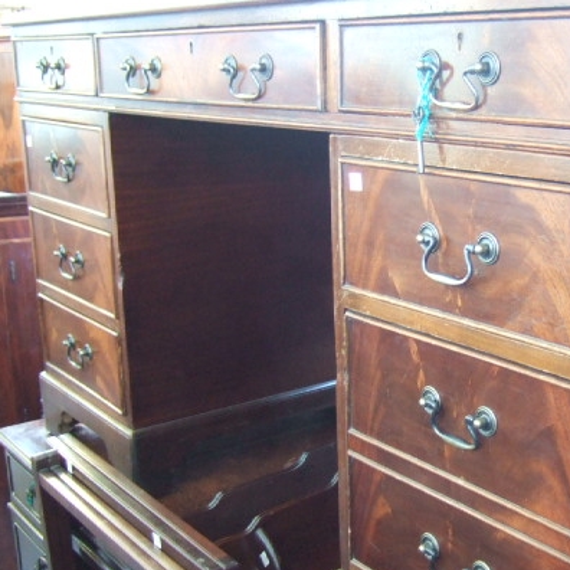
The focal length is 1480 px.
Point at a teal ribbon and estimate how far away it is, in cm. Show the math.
Position in the image: (423, 102)
Endpoints: (421, 140), (426, 69)
Size in pixels = sqrt((426 - 421)^2 + (140 - 69)^2) = 71 px
True size ≈ 7.7 cm
Distance from the camera = focal length * true size / size in pixels = 1480 * 7.7 / 71 = 160.5 cm
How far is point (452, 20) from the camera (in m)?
1.572
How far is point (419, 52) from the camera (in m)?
1.625
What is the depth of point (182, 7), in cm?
203.1
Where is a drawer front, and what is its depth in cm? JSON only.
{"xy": [524, 53], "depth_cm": 150.2}
